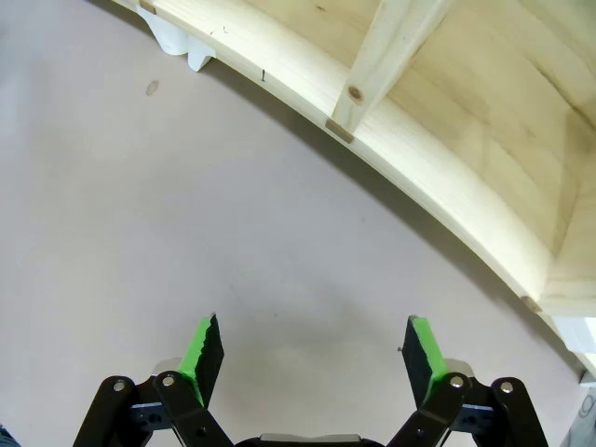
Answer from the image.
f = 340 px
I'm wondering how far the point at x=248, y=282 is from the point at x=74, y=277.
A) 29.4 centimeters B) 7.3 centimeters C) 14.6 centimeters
C
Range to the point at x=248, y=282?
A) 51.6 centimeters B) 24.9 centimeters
B
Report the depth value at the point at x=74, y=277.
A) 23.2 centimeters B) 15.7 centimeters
A
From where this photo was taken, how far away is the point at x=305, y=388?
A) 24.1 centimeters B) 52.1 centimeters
A
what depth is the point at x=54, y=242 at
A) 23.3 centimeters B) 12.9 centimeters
A
